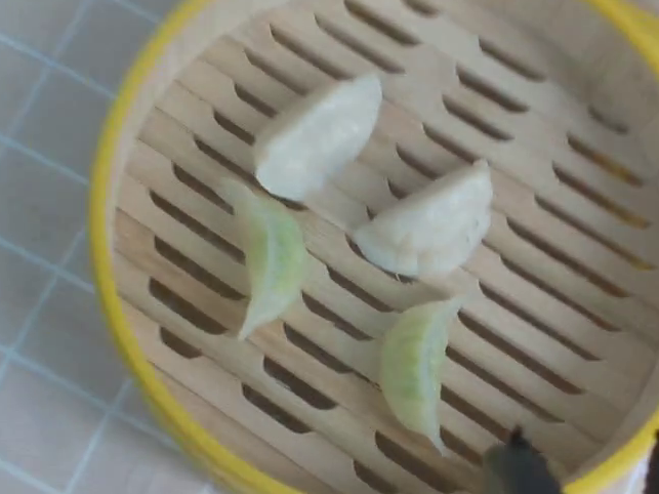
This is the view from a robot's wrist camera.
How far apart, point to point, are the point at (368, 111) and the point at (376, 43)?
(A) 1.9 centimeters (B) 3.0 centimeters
(B)

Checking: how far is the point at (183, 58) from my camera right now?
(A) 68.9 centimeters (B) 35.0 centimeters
(B)

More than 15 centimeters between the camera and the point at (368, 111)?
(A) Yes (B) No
(A)

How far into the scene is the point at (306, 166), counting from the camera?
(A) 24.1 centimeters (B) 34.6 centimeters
(B)

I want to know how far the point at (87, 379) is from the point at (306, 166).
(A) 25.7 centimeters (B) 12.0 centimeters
(B)

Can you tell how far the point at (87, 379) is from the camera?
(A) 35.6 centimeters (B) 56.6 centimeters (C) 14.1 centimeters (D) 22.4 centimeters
(A)

